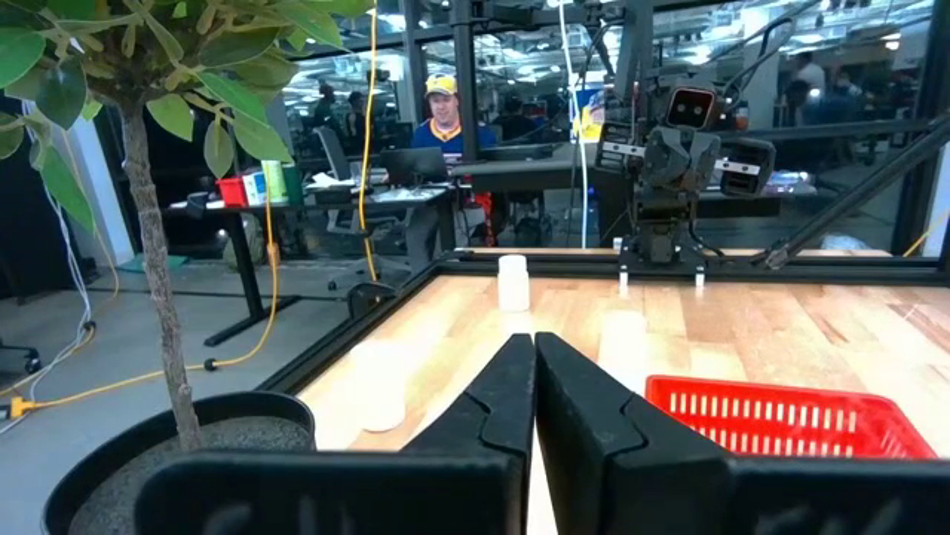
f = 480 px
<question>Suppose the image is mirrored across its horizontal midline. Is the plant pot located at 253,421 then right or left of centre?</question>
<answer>left</answer>
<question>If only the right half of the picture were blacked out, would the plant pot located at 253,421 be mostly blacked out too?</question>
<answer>no</answer>
